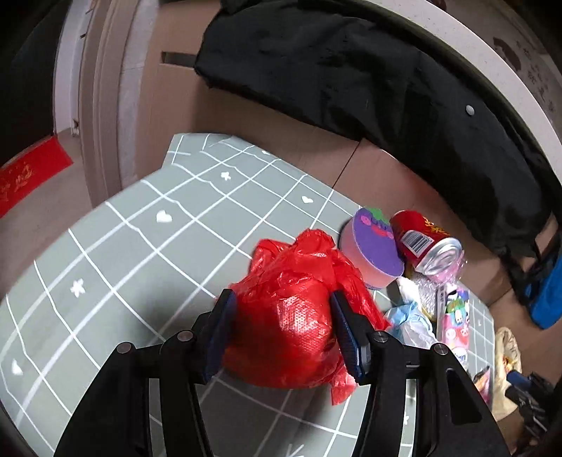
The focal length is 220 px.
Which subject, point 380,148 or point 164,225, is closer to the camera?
point 164,225

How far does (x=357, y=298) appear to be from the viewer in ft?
0.371

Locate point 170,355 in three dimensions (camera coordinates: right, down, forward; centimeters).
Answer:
(-3.9, 4.2, 6.1)

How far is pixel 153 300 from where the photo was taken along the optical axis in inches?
5.04

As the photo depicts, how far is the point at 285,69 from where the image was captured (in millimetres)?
215

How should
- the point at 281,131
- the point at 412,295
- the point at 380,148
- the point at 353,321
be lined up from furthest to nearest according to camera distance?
1. the point at 281,131
2. the point at 380,148
3. the point at 412,295
4. the point at 353,321

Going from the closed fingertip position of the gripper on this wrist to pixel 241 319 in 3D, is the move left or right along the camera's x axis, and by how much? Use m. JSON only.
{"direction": "left", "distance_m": 0.019}

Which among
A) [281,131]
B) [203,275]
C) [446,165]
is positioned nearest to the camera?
[203,275]

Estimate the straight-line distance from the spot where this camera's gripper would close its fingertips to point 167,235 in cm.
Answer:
11.0

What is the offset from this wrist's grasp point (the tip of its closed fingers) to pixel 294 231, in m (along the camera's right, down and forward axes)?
(0.014, -0.041, 0.095)

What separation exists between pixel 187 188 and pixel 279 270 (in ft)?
0.518

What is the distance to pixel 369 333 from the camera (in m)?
0.075

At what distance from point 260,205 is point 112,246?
0.511 ft

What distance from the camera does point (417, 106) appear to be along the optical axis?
0.191 metres

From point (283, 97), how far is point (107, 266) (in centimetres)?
26.9

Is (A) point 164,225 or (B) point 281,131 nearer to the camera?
(A) point 164,225

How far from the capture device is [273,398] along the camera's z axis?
0.113m

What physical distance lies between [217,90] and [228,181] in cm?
20.3

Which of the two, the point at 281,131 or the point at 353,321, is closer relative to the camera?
the point at 353,321

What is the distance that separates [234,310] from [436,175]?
0.296 metres

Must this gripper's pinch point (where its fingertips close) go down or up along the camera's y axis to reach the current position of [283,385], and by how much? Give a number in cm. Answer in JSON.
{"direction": "down", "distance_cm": 4.3}

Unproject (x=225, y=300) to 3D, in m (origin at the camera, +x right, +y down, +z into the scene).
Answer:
(-0.027, 0.030, 0.098)

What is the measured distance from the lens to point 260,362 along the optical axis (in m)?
0.093

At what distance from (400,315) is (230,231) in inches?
7.01

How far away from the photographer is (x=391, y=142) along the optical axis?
0.247 meters

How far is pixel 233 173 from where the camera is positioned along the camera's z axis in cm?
25.5

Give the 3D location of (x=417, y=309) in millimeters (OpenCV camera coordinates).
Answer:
(130, 69, 170)
